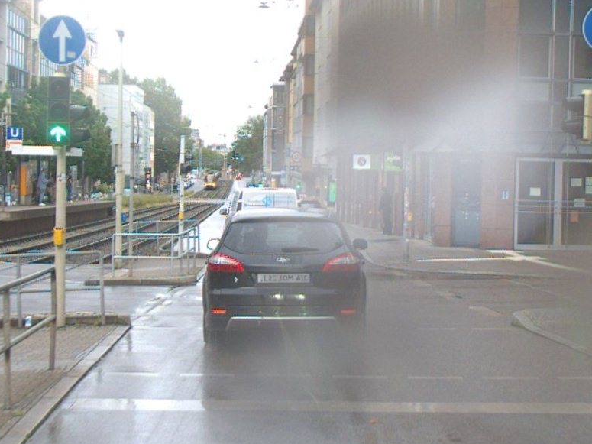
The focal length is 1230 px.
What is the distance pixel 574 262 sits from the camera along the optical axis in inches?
1139

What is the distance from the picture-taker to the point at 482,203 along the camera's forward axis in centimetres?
3514

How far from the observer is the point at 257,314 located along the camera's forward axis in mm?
12558

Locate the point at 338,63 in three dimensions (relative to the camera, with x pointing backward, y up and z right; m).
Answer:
(-77.11, 9.49, 2.69)

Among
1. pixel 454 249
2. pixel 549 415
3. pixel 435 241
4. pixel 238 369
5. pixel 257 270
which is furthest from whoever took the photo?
pixel 435 241

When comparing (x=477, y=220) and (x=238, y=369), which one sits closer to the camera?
(x=238, y=369)

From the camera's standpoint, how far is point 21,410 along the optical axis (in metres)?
8.97

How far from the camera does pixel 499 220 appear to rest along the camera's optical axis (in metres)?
34.9

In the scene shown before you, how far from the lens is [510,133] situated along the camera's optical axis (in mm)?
34777

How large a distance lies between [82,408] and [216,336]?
11.4 feet

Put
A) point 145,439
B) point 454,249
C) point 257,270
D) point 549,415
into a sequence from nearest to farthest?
point 145,439 < point 549,415 < point 257,270 < point 454,249

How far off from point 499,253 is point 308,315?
20674 mm

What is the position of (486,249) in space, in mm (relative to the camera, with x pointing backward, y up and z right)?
(-33828, -722, 5235)

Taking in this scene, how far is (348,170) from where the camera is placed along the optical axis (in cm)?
6623

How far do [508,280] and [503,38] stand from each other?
1244 cm

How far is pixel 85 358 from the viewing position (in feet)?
40.0

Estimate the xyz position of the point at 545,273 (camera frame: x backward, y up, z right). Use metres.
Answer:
(-25.60, -1.01, 5.16)

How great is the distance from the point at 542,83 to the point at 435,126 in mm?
4201

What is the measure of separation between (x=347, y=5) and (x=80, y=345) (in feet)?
190

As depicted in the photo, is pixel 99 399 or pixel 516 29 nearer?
pixel 99 399

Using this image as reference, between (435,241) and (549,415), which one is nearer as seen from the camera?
(549,415)

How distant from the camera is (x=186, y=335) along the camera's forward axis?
14.5 m

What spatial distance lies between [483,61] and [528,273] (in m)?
18.7
